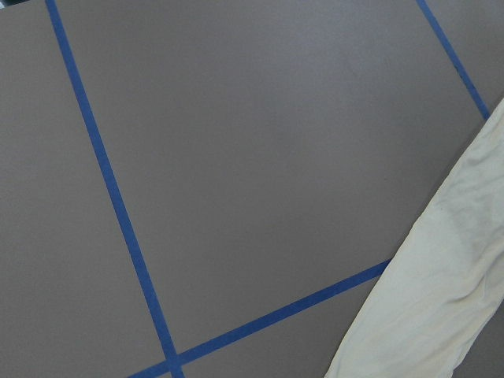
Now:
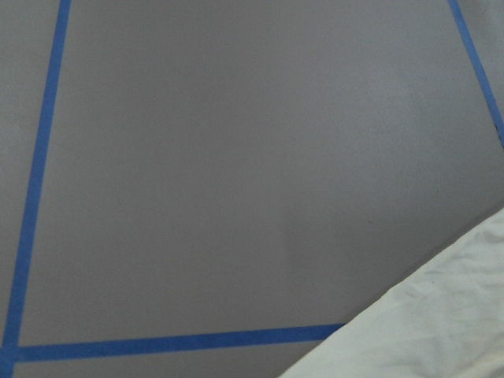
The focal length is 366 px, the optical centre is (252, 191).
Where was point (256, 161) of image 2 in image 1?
[288, 160]
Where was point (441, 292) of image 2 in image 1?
[449, 214]
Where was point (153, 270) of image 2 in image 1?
[246, 269]
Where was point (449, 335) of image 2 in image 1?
[462, 242]
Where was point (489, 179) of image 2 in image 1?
[461, 116]
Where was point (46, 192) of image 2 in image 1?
[142, 239]
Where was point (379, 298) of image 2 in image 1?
[408, 233]
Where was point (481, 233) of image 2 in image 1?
[465, 161]
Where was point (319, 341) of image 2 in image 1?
[378, 277]
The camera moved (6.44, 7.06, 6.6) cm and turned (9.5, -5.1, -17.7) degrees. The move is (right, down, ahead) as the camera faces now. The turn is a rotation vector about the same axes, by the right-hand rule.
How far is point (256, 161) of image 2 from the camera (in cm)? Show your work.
In image 1: (288, 160)
Lens distortion: small
With the camera's turn undone = (288, 160) rotated by (-9.5, 5.1, 17.7) degrees = (319, 238)
Shift in y = 238 - 161 = 77 px
Pixels from centre = 238 - 191 = 47 px
Depth = (focal length * move down - pixels from centre * move ahead) / shift = (366 * 7.06 - 47 * 6.6) / 77 = (2583.96 - 310.2) / 77 = 2273.76 / 77 = 29.5 cm
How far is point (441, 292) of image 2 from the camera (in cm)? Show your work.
In image 1: (449, 214)
Lens distortion: small
With the camera's turn undone = (449, 214) rotated by (-9.5, 5.1, 17.7) degrees = (474, 349)
Shift in y = 349 - 292 = 57 px
Pixels from centre = 349 - 191 = 158 px
Depth = (focal length * move down - pixels from centre * move ahead) / shift = (366 * 7.06 - 158 * 6.6) / 57 = (2583.96 - 1042.8) / 57 = 1541.16 / 57 = 27.0 cm
